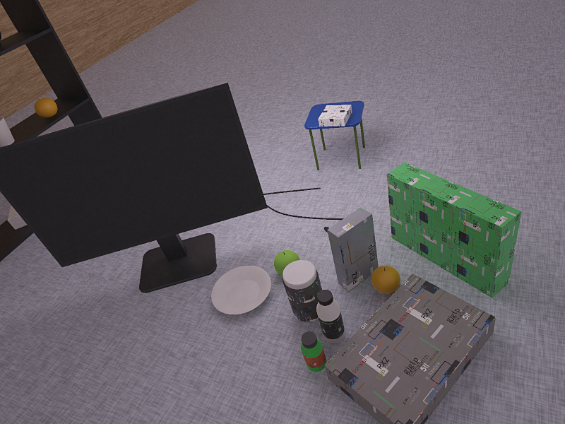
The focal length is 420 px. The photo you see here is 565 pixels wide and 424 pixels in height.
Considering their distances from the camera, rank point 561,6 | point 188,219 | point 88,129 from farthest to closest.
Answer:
point 561,6 → point 188,219 → point 88,129

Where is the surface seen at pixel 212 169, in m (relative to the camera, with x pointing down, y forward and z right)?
(-0.105, 1.028, -0.173)

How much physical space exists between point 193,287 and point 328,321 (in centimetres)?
42.2

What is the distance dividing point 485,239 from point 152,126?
2.423 feet

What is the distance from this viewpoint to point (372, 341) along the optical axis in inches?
32.13

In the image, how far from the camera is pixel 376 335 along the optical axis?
2.706 ft

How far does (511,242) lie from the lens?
819mm

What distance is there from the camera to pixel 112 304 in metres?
1.128

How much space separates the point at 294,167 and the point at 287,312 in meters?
0.600

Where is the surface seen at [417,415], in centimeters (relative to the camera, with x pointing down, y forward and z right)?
(33.7, 69.6, 22.5)

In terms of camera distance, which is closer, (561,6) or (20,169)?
(20,169)

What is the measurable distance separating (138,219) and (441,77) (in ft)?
4.334

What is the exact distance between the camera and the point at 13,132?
152.1cm

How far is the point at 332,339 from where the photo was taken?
0.884m

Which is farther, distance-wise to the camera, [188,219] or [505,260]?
[188,219]

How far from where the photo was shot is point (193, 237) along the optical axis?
125.3 cm

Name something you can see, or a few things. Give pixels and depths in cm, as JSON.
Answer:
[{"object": "bottle", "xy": [330, 317], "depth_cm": 83.5}, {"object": "box", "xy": [410, 352], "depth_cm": 78.1}, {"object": "jar", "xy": [302, 289], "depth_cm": 87.5}]

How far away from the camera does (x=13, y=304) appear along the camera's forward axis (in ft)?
4.006
